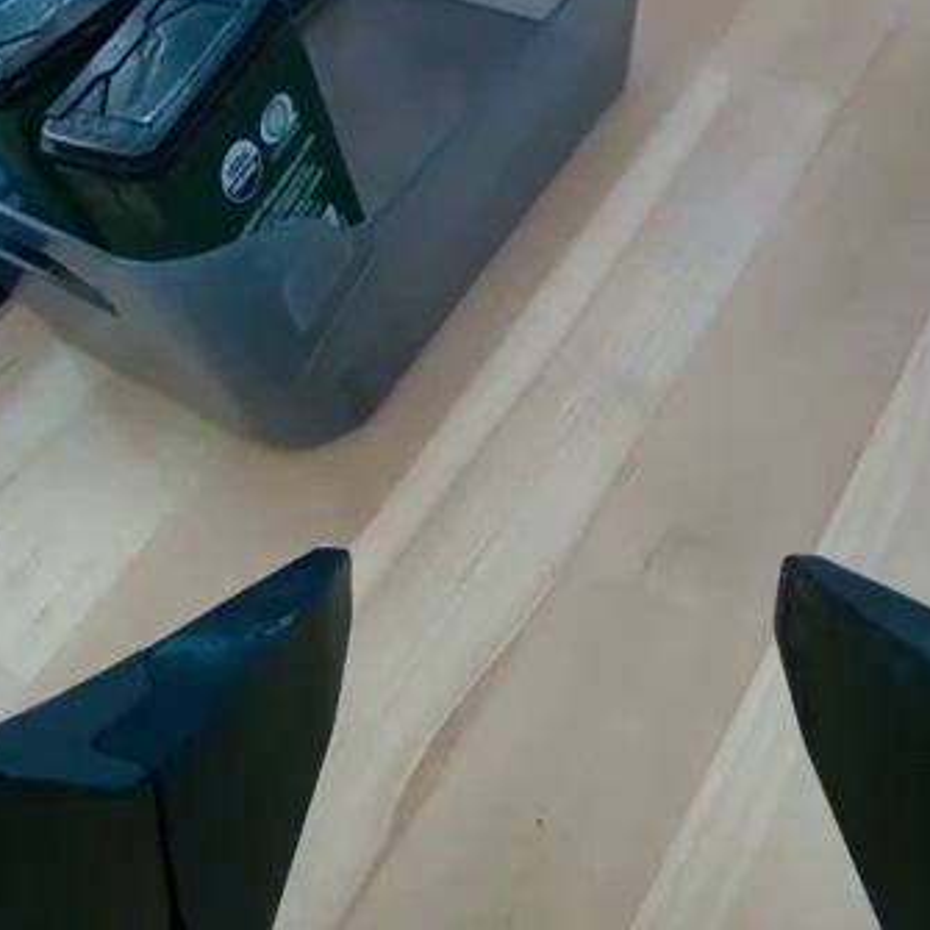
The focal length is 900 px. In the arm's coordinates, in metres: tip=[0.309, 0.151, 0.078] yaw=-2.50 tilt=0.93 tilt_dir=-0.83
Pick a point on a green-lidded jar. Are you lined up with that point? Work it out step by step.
Green-lidded jar: at (192, 148)
Where the gripper would land if it went straight down: (585, 766)
Gap right in the picture ≈ -0.068 m
Gap up in the picture ≈ 0.104 m
Picture right, in the arm's axes = (cos(yaw), sin(yaw)) = (cos(-2.50), sin(-2.50)) = (-0.801, -0.598)
Picture up, in the arm's axes = (-sin(yaw), cos(yaw)) = (0.598, -0.801)
Move = gap right × picture right + gap up × picture up = -0.068 × (-0.801, -0.598) + 0.104 × (0.598, -0.801) = (0.117, -0.043) m
Goal = tip + move = (0.309, 0.151) + (0.117, -0.043) = (0.426, 0.108) m
Length of the move = √(0.117² + (-0.043)²) = 0.125 m
Lined up (within 0.02 m)? 0.125 ≥ 0.02, so no
